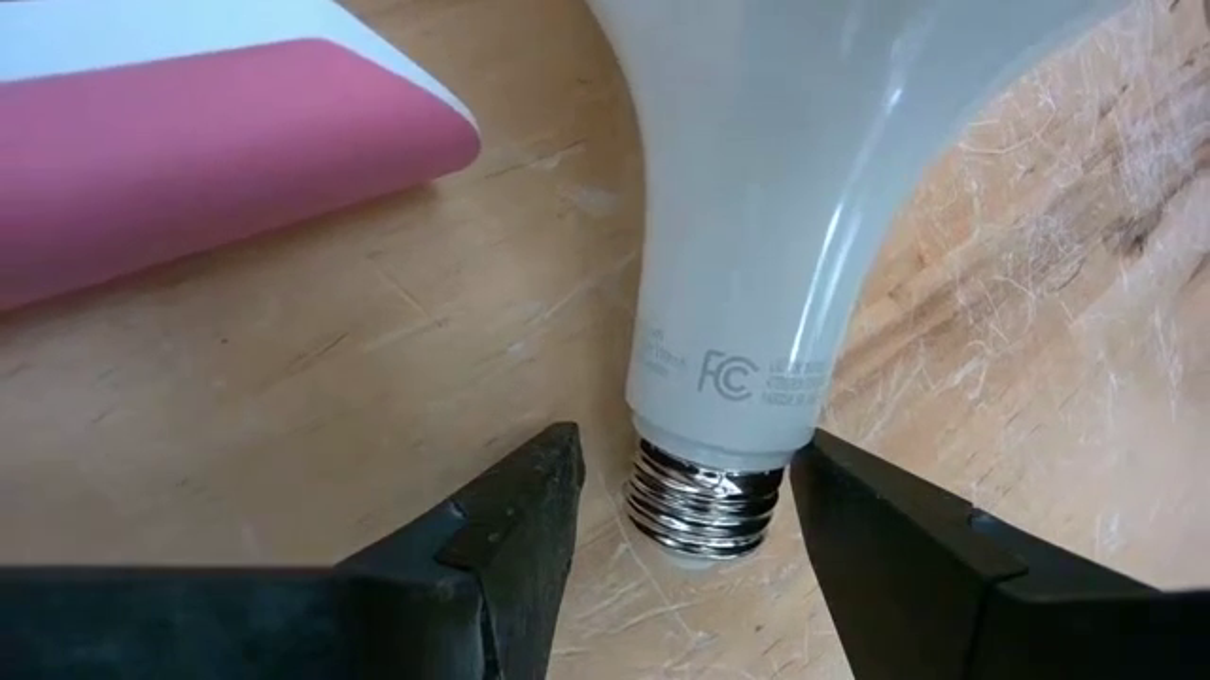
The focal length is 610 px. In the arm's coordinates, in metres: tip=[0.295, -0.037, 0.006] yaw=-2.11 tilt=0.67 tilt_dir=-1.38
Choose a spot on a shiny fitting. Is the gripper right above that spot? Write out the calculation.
Shiny fitting: pixel (700, 509)
Going straight down, the gripper lands at: (667, 452)
Offset right in the image ≈ -0.003 m
Offset up in the image ≈ -0.007 m
Image right, in the arm's axes = (cos(yaw), sin(yaw)) = (cos(-2.11), sin(-2.11)) = (-0.513, -0.858)
Image up, in the arm's axes = (-sin(yaw), cos(yaw)) = (0.858, -0.513)
Move = offset right * image right + offset up * image up = -0.003 * (-0.513, -0.858) + (-0.007) * (0.858, -0.513) = (-0.004, 0.006) m
Goal = tip + move = (0.295, -0.037) + (-0.004, 0.006) = (0.291, -0.031) m
Length of the move = sqrt((-0.004)^2 + 0.006^2) = 0.007 m
Lined up (within 0.02 m)? 0.007 < 0.02, so yes
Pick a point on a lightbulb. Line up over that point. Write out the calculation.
Lightbulb: pixel (804, 95)
Going straight down, the gripper lands at: (667, 452)
Offset right in the image ≈ -0.004 m
Offset up in the image ≈ 0.050 m
Image right, in the arm's axes = (cos(yaw), sin(yaw)) = (cos(-2.11), sin(-2.11)) = (-0.513, -0.858)
Image up, in the arm's axes = (-sin(yaw), cos(yaw)) = (0.858, -0.513)
Move = offset right * image right + offset up * image up = -0.004 * (-0.513, -0.858) + 0.050 * (0.858, -0.513) = (0.045, -0.022) m
Goal = tip + move = (0.295, -0.037) + (0.045, -0.022) = (0.340, -0.059) m
Length of the move = sqrt(0.045^2 + (-0.022)^2) = 0.050 m
Lined up already (within 0.02 m)? 0.050 >= 0.02, so no
